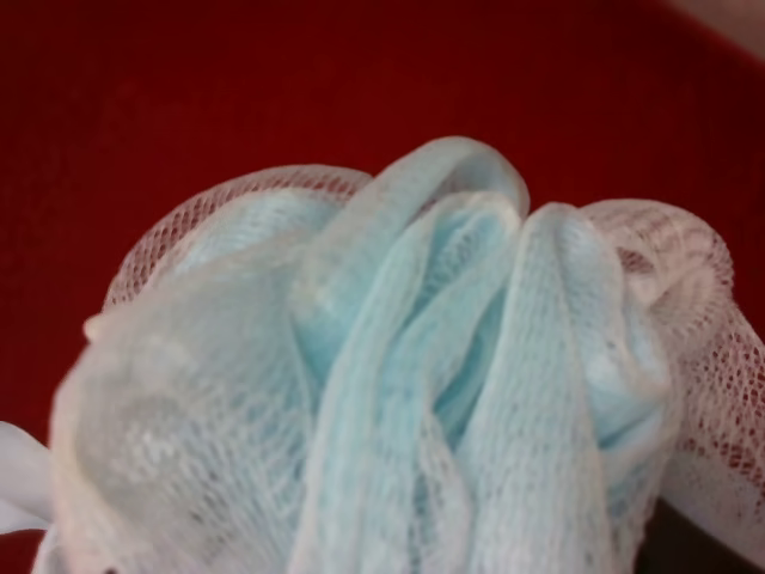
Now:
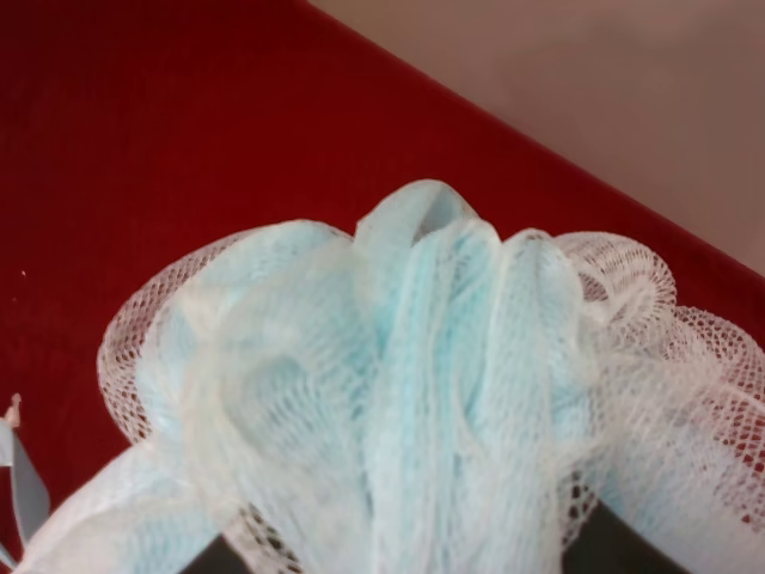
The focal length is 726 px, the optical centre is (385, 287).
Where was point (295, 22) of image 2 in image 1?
out of view
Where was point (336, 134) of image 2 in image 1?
[598, 160]
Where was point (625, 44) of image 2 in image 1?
out of view
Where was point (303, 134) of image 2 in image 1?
[540, 160]
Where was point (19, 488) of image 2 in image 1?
out of view
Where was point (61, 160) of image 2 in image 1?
[154, 199]
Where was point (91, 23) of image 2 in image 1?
out of view
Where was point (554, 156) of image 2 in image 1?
out of view
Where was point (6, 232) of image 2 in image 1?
[68, 311]
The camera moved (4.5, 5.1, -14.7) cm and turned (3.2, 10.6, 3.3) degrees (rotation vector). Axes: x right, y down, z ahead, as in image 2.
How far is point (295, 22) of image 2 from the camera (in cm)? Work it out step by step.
Same point in image 1: out of view, so can't triangulate
Depth ≈ 37.4 cm
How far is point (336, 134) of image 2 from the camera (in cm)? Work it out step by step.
Same point in image 1: (598, 160)
Lens distortion: small
Corrected for the turn = (598, 160) rotated by (-3.2, -10.6, -3.3) degrees = (451, 197)
Disparity in x = 451 - 336 = 115 px
Pixels from centre = 451 - 385 = 66 px
Depth = (focal length * move right - pixels from centre * move ahead) / disparity = (726 * 4.5 - 66 * (-14.7)) / 115 = (3267 - (-970.2)) / 115 = 4237.2 / 115 = 36.8 cm
